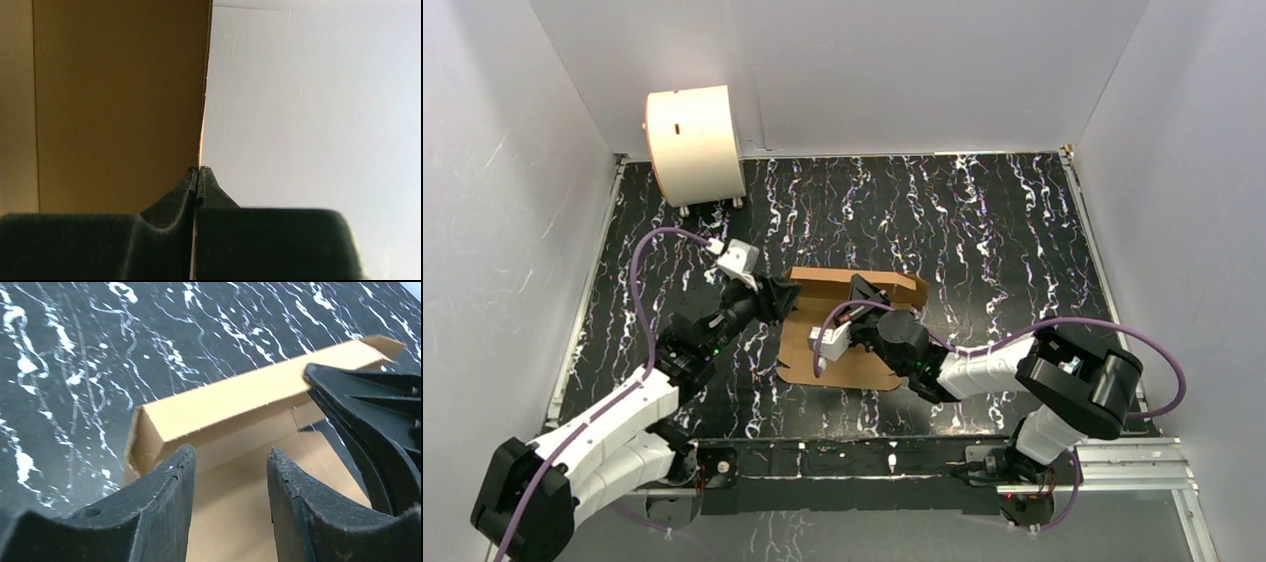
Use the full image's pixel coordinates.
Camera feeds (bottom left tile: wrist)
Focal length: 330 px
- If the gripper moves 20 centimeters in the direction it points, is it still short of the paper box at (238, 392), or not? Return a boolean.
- False
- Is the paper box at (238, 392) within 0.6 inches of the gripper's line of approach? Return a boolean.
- False
